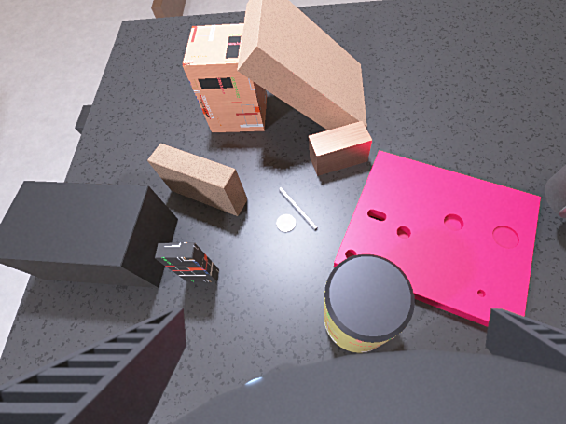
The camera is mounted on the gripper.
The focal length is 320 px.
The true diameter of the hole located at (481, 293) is 0.8 cm.
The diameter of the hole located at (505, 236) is 2.9 cm.
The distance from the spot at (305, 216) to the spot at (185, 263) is 16.1 cm.
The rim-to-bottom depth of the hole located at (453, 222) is 0.8 cm.
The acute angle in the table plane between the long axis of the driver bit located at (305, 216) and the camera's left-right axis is 54 degrees.
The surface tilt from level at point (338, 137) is 0 degrees.
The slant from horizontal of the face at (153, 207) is 90 degrees.
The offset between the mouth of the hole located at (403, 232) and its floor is 1.3 cm.
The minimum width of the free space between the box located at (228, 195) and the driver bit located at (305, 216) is 4.4 cm.
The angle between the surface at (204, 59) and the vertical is 90 degrees.
